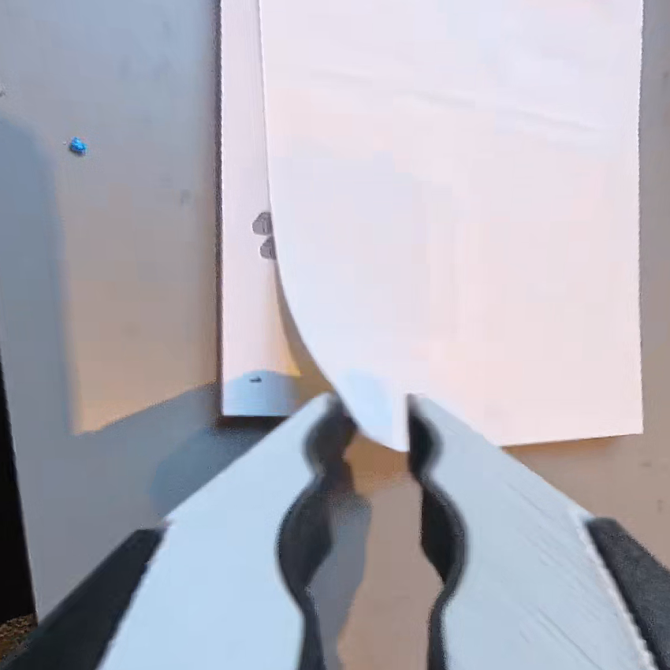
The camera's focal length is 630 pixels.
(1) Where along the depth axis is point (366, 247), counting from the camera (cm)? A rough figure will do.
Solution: approximately 18 cm
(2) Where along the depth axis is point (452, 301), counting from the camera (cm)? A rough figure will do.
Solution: approximately 19 cm
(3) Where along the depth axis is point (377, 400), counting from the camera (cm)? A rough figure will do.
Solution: approximately 17 cm
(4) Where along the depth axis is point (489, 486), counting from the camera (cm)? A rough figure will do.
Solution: approximately 10 cm
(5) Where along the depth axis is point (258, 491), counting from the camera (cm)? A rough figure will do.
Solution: approximately 10 cm
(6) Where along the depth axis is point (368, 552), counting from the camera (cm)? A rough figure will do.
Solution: approximately 17 cm
